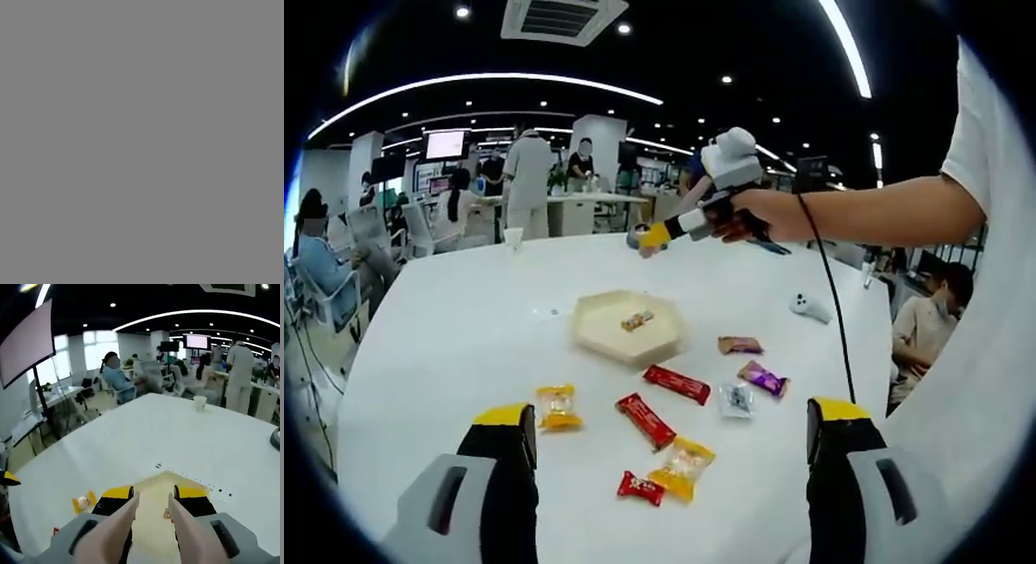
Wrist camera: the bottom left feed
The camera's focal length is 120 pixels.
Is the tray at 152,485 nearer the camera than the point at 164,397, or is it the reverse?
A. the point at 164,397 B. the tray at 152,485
B.
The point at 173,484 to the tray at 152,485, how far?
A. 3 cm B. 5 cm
B.
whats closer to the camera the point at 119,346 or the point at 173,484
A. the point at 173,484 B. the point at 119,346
A.
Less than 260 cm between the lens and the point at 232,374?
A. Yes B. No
A.
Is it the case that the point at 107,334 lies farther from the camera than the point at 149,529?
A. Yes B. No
A.
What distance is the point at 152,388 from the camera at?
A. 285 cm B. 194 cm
B.
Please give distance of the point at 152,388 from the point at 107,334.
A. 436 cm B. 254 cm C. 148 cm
A.
